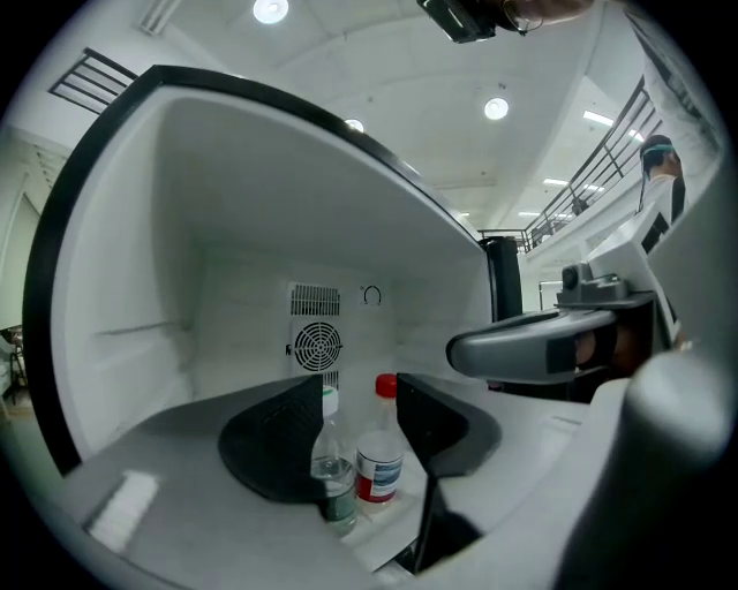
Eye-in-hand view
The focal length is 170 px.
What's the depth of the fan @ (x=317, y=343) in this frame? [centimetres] Somewhere near 26.1 centimeters.
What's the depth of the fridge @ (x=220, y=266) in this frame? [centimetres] Somewhere near 19.5 centimeters.
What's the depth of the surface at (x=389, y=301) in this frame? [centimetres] Somewhere near 37.4 centimeters.
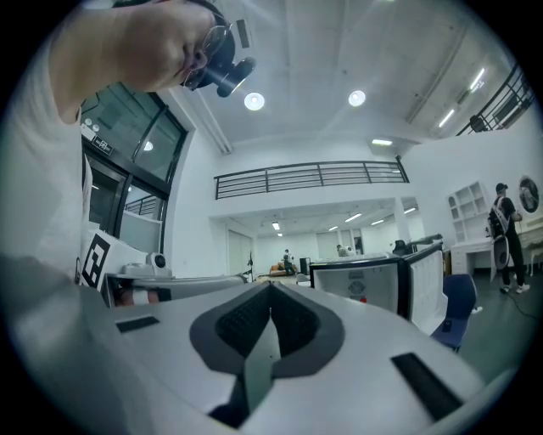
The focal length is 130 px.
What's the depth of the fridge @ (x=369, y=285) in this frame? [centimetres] Somewhere near 57.9 centimeters.
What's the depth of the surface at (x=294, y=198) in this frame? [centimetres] Somewhere near 317.1 centimeters.
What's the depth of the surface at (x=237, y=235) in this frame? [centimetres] Somewhere near 574.4 centimeters.
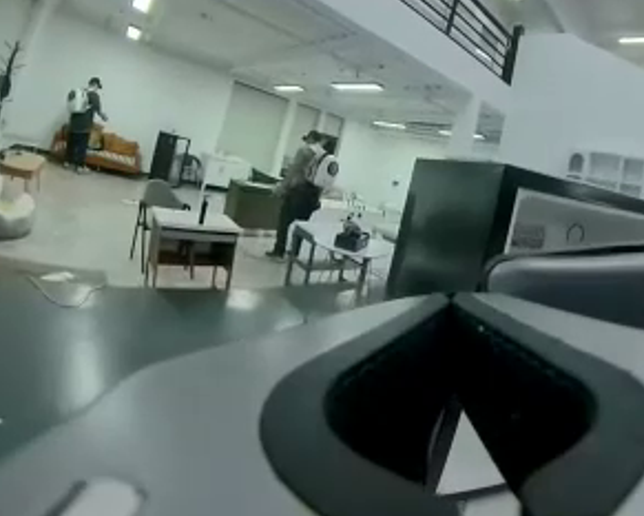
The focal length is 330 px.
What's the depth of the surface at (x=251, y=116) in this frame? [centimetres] Somewhere near 656.3 centimeters.
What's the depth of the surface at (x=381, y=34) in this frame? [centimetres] Somewhere near 260.1 centimeters.
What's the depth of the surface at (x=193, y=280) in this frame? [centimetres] Somewhere near 294.9 centimeters.
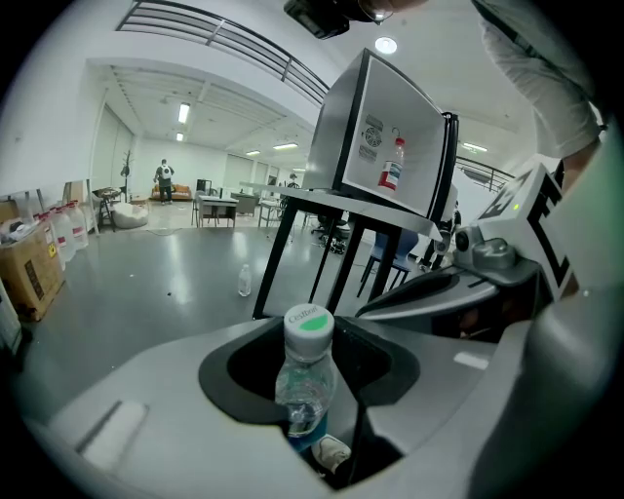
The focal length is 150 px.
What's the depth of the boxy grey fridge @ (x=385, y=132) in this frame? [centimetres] Somewhere near 50.9 centimeters.
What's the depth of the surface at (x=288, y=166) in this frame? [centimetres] Somewhere near 538.9 centimeters.
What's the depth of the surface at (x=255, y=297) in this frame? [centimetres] Somewhere near 101.7 centimeters.
